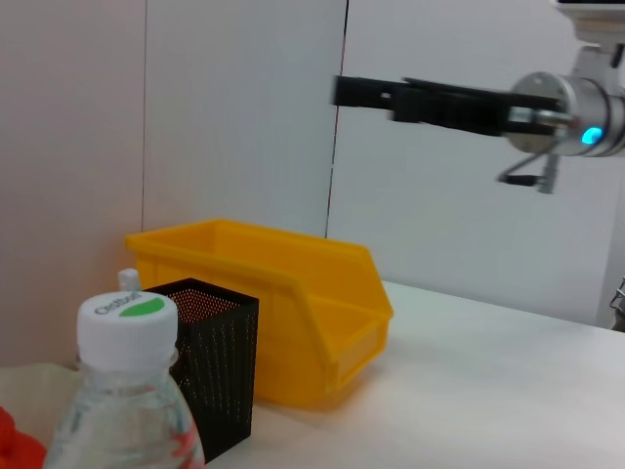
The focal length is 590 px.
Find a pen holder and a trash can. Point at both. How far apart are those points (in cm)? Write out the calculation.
Pen holder: at (220, 362), depth: about 40.6 cm
Trash can: at (293, 313), depth: about 47.3 cm
Gap in the image plane: about 5.4 cm
Depth gap = 47.3 - 40.6 = 6.7 cm
Total distance = sqrt(gap in the image plane^2 + depth gap^2) = sqrt(5.4^2 + 6.7^2) = 8.6 cm
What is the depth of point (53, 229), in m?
0.505
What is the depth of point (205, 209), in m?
0.681
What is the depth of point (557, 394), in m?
0.576
